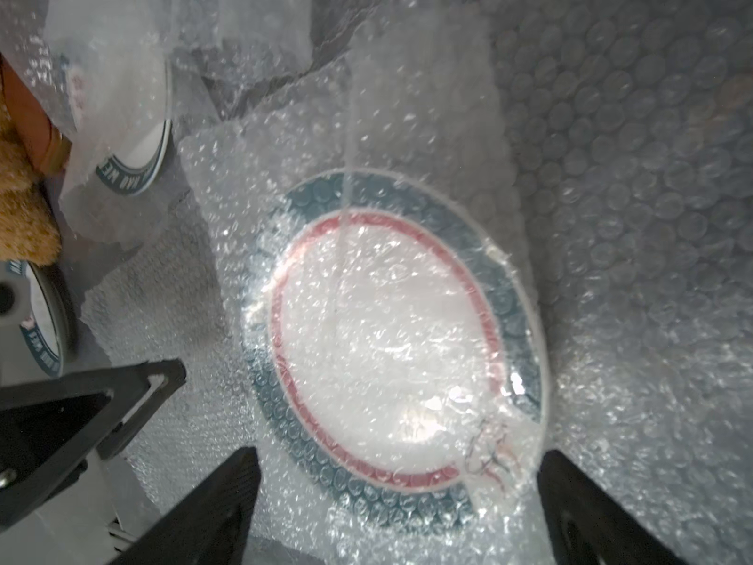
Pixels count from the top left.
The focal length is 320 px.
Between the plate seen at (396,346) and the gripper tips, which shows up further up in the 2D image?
In the 2D image, the plate seen at (396,346) appears further up.
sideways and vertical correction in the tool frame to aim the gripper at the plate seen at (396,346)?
You'd move 0.008 m to the left and 0.024 m down.
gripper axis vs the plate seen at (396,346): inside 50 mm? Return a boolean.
true
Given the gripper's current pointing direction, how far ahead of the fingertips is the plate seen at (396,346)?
Something like 0.085 m.
